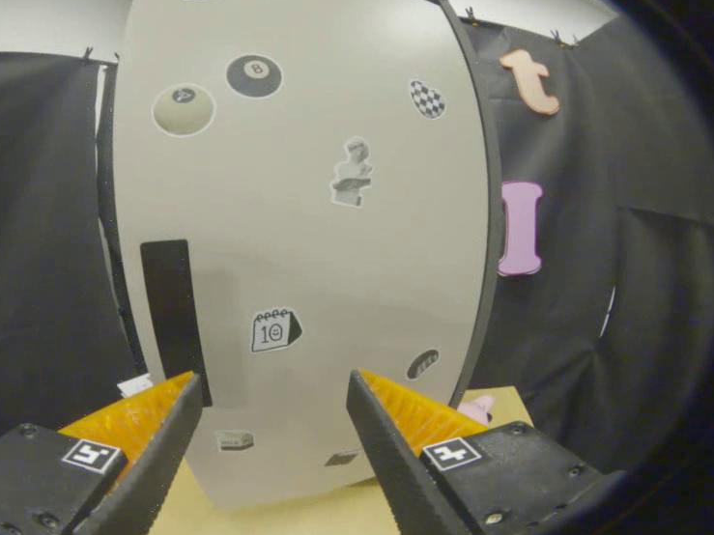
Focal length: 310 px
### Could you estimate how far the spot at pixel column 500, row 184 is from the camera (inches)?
12.3

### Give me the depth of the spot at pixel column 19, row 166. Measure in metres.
0.479

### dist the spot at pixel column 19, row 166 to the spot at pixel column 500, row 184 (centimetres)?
124.2

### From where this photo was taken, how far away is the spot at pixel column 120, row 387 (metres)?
0.552

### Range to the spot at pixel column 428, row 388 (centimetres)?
36.2

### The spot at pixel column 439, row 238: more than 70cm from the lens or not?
no

